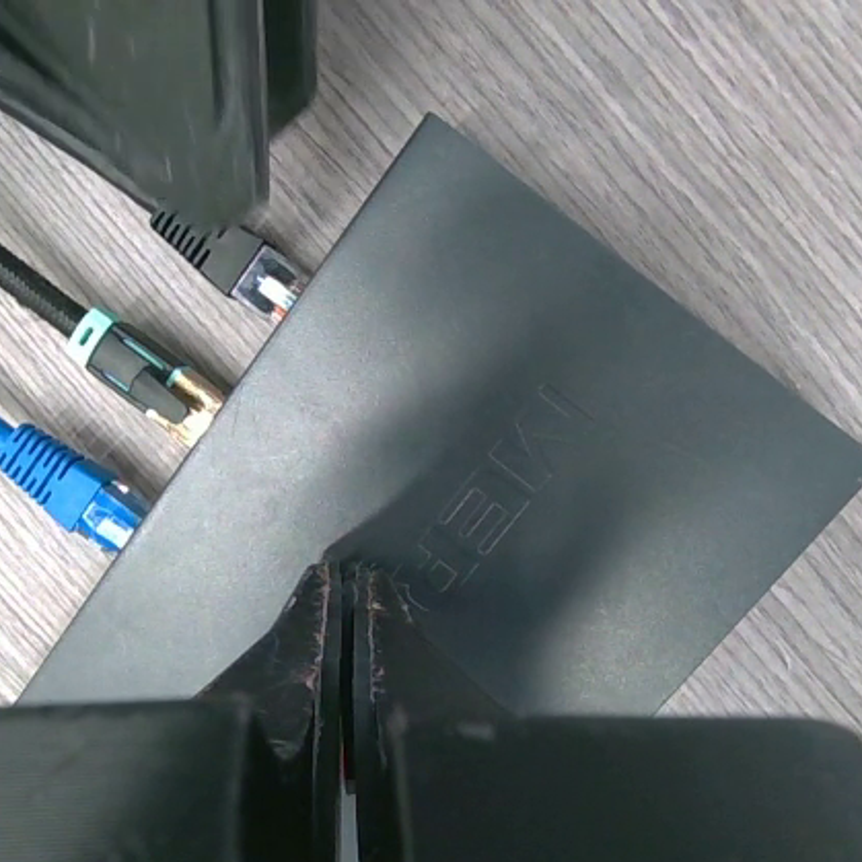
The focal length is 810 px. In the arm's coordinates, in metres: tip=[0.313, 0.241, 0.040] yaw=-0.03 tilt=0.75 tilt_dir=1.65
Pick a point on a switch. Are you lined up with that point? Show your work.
Switch: at (591, 455)
Going straight down, the gripper lands at: (367, 558)
Error right in the image ~ 0.042 m
Error up in the image ~ 0.026 m
Image right, in the arm's axes = (cos(yaw), sin(yaw)) = (cos(-0.03), sin(-0.03)) = (1.000, -0.030)
Image up, in the arm's axes = (-sin(yaw), cos(yaw)) = (0.030, 1.000)
Move = error right * image right + error up * image up = 0.042 * (1.000, -0.030) + 0.026 * (0.030, 1.000) = (0.043, 0.025) m
Goal = tip + move = (0.313, 0.241) + (0.043, 0.025) = (0.356, 0.266) m
Length of the move = sqrt(0.043**2 + 0.025**2) = 0.050 m
Lined up (within 0.02 m)? 0.050 >= 0.02, so no
